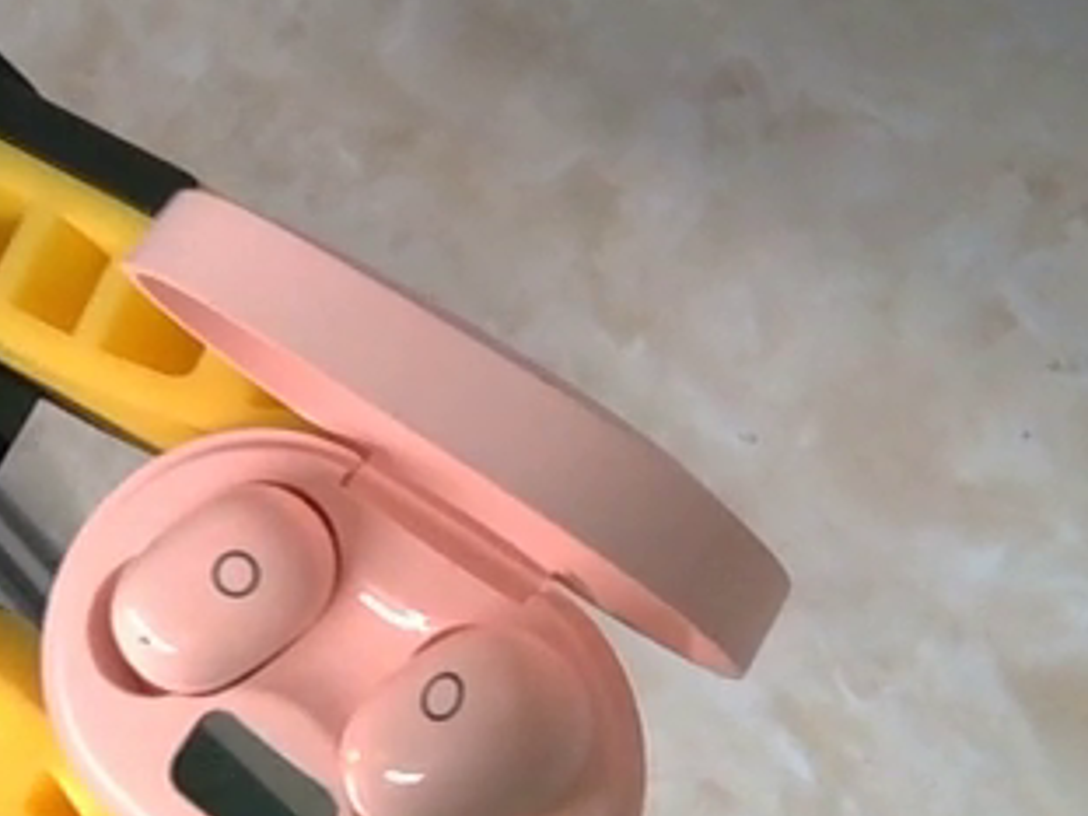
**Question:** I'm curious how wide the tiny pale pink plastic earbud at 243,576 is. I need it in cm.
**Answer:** 1.5 cm

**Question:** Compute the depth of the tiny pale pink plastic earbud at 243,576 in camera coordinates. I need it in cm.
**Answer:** 12.2 cm

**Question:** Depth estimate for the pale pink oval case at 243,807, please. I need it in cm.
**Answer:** 11.9 cm

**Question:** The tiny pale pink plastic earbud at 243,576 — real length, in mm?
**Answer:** 22 mm

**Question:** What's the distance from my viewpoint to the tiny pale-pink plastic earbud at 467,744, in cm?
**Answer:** 11.0 cm

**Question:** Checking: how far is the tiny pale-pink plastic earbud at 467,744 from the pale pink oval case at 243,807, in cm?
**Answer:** 2.2 cm

